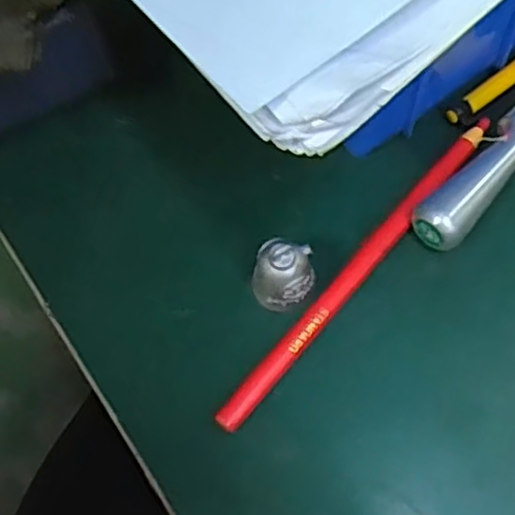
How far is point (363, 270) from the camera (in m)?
0.268
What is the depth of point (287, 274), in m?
0.248
